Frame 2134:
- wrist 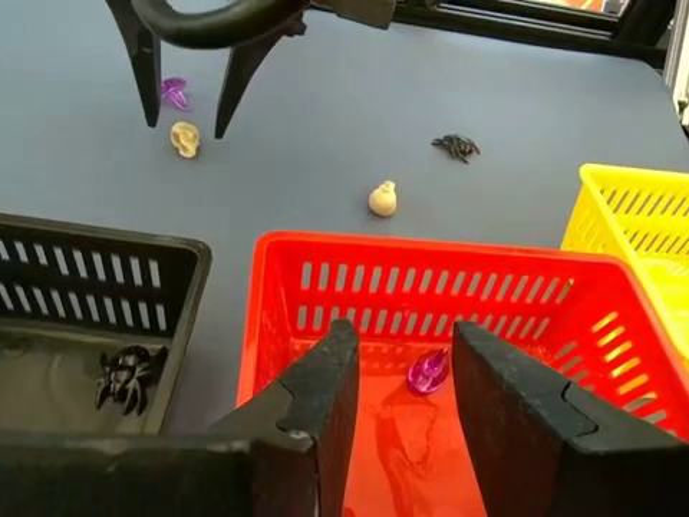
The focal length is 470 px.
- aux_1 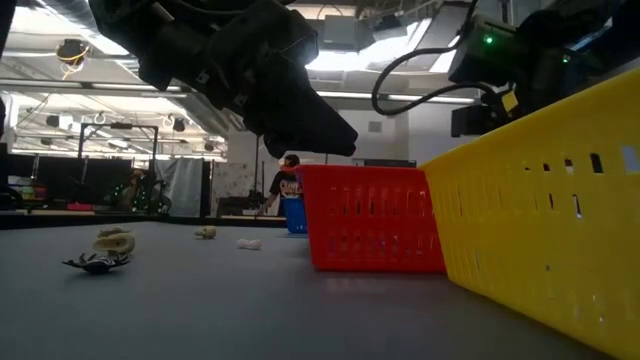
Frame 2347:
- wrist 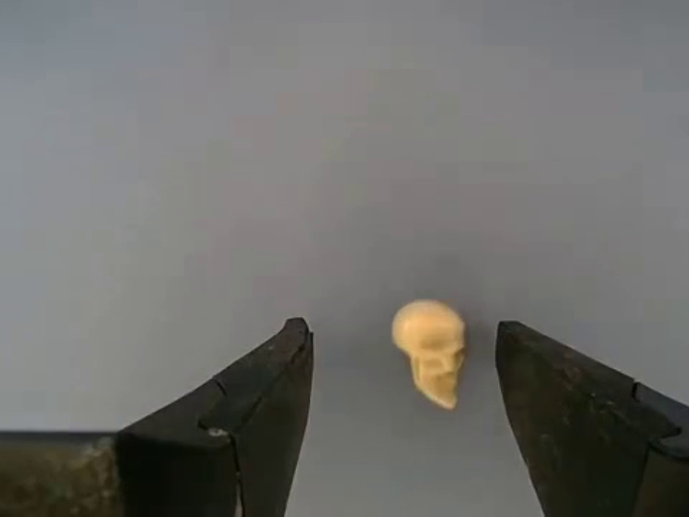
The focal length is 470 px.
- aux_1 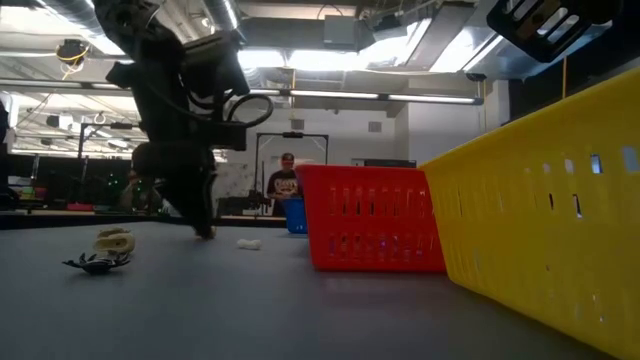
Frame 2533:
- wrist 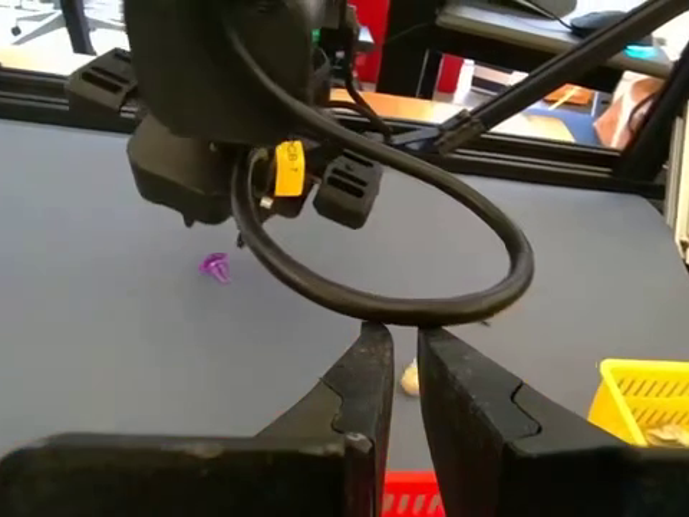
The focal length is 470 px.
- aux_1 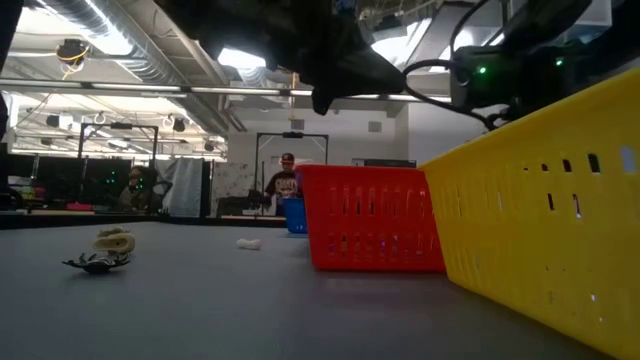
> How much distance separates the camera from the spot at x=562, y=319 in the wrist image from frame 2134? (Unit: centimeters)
21.1
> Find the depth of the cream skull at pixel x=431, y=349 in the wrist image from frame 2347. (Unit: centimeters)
10.3
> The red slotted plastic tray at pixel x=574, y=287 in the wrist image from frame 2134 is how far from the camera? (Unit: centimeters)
19.9
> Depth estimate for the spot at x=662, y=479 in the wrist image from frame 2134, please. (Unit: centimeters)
3.9
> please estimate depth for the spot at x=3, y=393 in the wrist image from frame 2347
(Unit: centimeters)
13.1
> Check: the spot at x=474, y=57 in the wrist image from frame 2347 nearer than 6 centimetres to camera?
no
